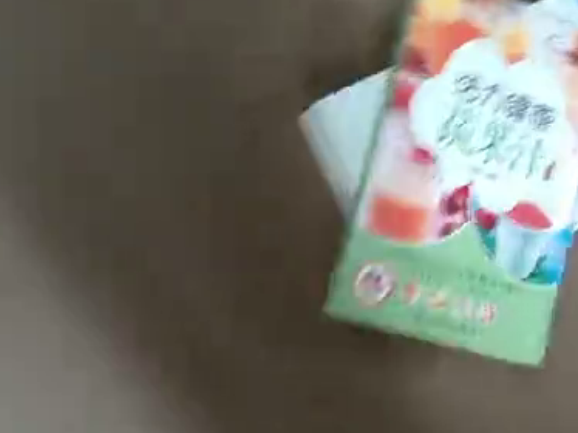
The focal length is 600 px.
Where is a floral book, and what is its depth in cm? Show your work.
Pixel: (498, 88)
Endpoints: (434, 340), (528, 5)
Apparent span = sqrt((528 - 434)**2 + (340 - 5)**2) = 348 px
Actual span ~ 25.1 cm
Distance from the camera = focal length * actual span / apparent span = 600 * 25.1 / 348 = 43.3 cm
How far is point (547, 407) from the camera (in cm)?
53.8
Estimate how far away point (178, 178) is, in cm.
41.7
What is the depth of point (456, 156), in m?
0.426
